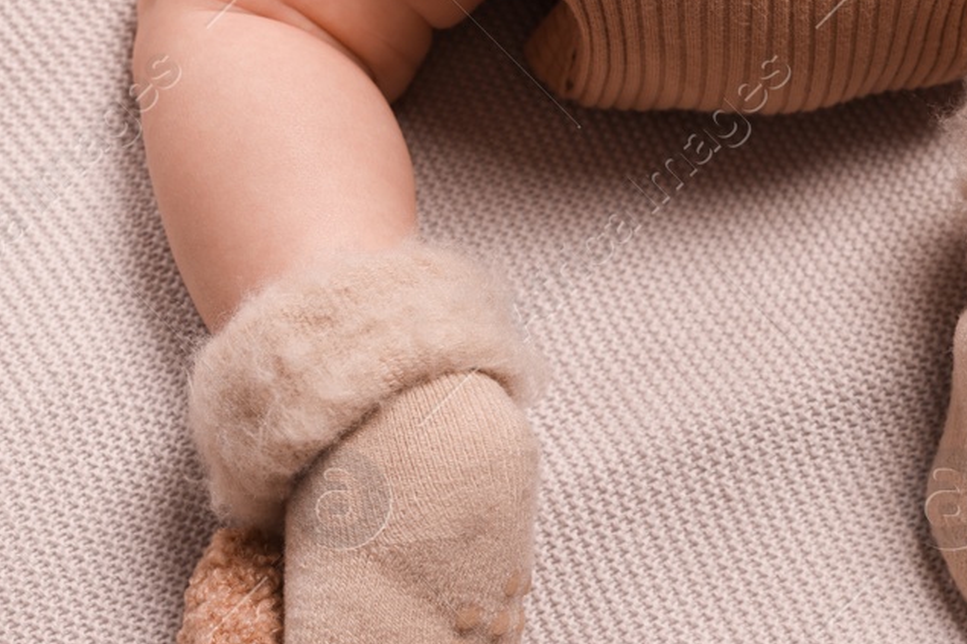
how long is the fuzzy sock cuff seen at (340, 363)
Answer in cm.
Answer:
~5.7 cm
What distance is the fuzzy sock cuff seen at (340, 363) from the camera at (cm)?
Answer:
~38.8 cm
